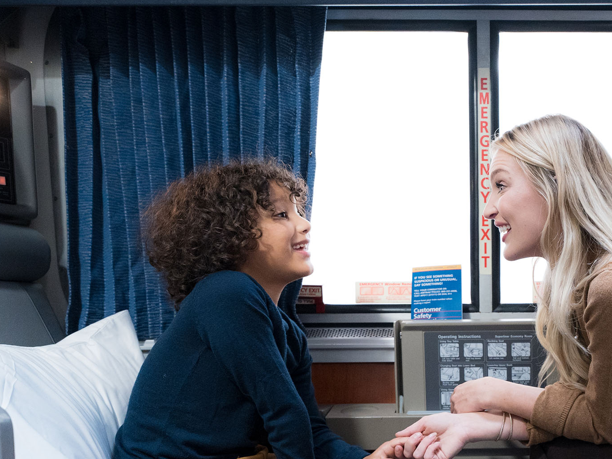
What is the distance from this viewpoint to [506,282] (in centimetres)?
208

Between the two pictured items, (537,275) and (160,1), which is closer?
(160,1)

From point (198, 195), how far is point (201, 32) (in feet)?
2.82

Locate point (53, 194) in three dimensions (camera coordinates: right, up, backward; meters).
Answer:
(-0.93, 0.13, -2.11)

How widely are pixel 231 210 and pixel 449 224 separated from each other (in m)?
1.10

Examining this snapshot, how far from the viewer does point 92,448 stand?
1098mm

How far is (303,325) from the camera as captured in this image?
1.96 meters

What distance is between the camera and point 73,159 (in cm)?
202

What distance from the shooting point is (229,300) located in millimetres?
1110

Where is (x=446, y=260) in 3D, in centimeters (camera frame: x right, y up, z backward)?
(55, -12, -209)

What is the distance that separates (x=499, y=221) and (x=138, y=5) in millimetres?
1123

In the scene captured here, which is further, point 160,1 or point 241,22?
point 241,22

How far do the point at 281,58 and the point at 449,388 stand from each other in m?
1.21

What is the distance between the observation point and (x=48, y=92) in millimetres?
2100

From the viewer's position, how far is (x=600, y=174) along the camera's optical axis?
1095 millimetres

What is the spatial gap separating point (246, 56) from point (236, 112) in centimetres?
20

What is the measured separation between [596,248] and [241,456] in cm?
84

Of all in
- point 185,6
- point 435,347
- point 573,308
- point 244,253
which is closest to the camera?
point 573,308

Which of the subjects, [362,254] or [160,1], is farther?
[362,254]

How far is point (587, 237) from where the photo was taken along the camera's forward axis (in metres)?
1.08

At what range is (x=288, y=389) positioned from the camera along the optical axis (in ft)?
3.59

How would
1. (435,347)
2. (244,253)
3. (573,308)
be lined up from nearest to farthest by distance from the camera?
1. (573,308)
2. (244,253)
3. (435,347)

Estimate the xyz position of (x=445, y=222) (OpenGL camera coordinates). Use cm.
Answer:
(54, 3, -210)
